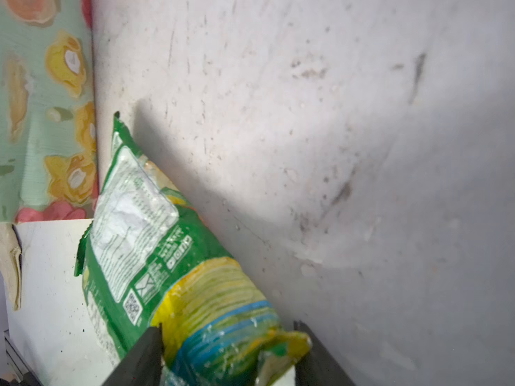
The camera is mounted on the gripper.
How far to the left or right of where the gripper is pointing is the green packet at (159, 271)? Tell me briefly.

2.7 centimetres left, roughly.

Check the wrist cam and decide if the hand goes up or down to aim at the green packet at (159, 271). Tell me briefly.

The gripper should go up.

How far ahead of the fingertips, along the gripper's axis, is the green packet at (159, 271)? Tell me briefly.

The green packet at (159, 271) is 1.2 centimetres ahead.

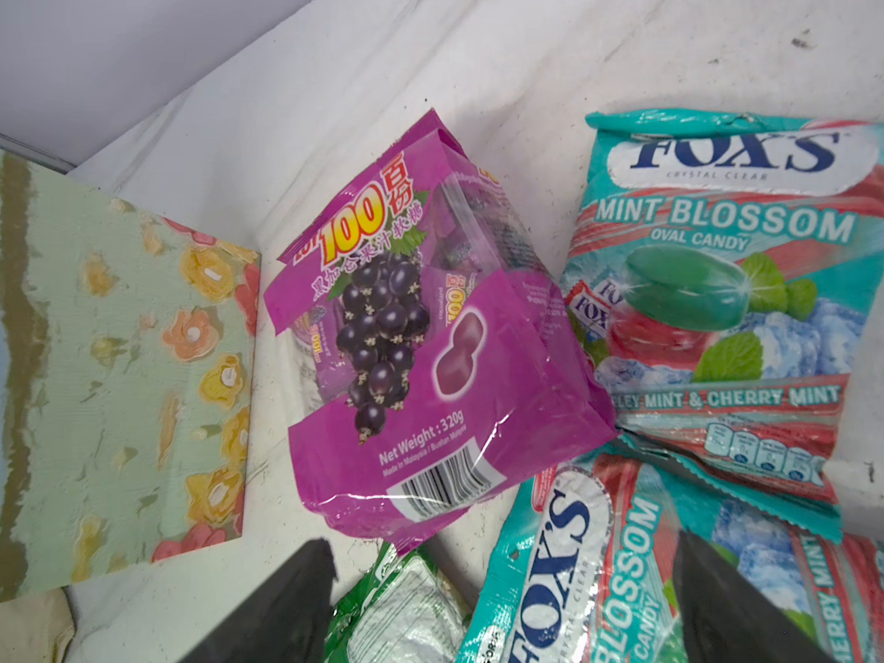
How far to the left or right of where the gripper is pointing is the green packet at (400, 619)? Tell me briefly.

5.0 centimetres left, roughly.

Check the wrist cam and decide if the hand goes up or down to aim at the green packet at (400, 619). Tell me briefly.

The gripper should go down.

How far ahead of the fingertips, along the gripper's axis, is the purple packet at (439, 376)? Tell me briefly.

The purple packet at (439, 376) is 8.4 centimetres ahead.

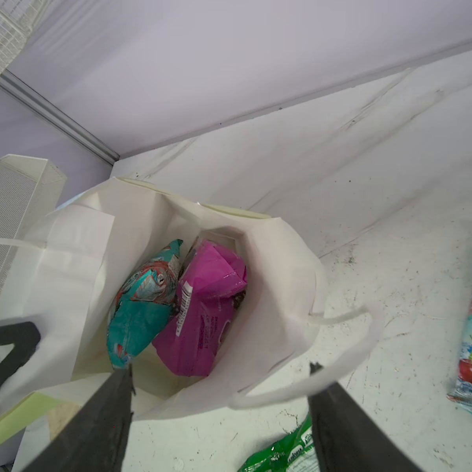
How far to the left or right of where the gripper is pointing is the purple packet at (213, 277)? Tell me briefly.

0.3 centimetres left, roughly.

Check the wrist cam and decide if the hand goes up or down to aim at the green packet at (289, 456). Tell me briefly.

The gripper should go down.

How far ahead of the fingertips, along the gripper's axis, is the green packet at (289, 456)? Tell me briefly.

The green packet at (289, 456) is 8.5 centimetres ahead.

